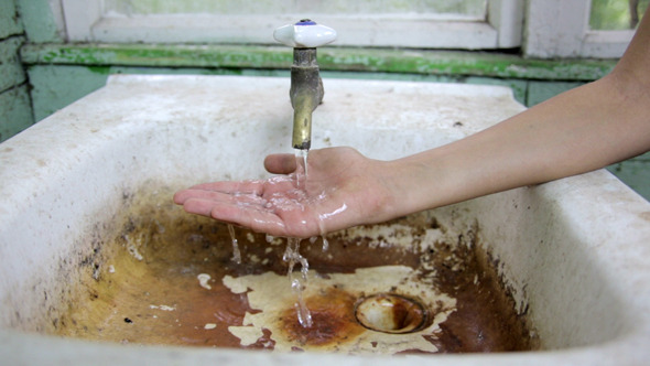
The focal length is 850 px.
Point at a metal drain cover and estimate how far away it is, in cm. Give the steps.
Pixel: (390, 313)
Edges: (355, 310), (425, 318)
Apparent span = √((425 − 355)² + (318 − 310)²) = 70 px
Physical span ≈ 6.7 cm
Depth = focal length × physical span ÷ apparent span = 850 × 6.7 ÷ 70 = 81.4 cm
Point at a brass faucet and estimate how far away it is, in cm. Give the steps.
Pixel: (304, 75)
Edges: (303, 149), (305, 19)
Apparent span = √((305 − 303)² + (149 − 19)²) = 130 px
Physical span ≈ 11.8 cm
Depth = focal length × physical span ÷ apparent span = 850 × 11.8 ÷ 130 = 77.2 cm
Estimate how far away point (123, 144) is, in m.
0.826
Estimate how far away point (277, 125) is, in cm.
87.5
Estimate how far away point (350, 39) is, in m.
1.018
